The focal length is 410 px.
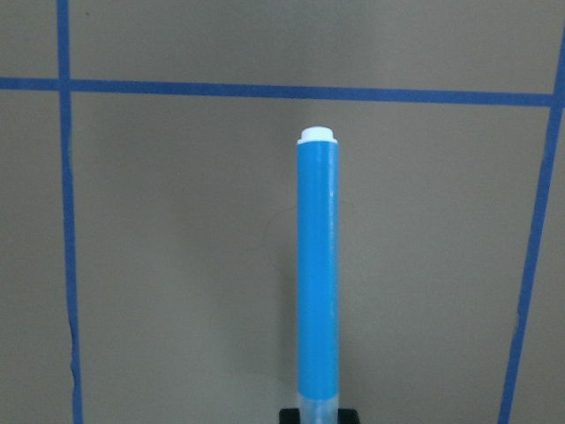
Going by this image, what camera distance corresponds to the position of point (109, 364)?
0.383 m

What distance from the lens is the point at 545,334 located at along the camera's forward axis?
1.177 feet

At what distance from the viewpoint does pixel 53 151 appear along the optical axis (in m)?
0.350

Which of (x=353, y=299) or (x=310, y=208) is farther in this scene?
(x=353, y=299)

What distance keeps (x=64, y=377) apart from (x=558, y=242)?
46.3cm

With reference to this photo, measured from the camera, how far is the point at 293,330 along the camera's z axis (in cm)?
36.9

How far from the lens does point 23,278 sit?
371 mm

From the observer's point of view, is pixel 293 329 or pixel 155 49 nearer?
pixel 155 49

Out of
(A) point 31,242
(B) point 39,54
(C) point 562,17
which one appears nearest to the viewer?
(C) point 562,17

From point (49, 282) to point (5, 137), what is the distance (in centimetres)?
13.3

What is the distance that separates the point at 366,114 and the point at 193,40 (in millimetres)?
153

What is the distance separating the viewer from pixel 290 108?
335mm

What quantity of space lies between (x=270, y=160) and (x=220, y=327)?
0.520 ft

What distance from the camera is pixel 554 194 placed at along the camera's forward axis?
337 millimetres

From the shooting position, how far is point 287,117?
0.336 meters

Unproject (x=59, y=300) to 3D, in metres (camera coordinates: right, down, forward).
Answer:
(-0.205, 0.083, 0.373)

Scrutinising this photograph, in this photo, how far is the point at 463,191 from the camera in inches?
13.40

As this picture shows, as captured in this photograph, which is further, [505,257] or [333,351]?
[505,257]

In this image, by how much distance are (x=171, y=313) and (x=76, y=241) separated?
106 mm

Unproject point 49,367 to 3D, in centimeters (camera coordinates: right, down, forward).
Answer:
(-22.1, 15.0, 38.6)

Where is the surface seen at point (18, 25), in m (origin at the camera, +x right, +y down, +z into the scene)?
(-0.218, -0.152, 0.333)

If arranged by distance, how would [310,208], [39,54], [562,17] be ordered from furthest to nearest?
[39,54]
[562,17]
[310,208]

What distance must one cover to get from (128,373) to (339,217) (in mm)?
246
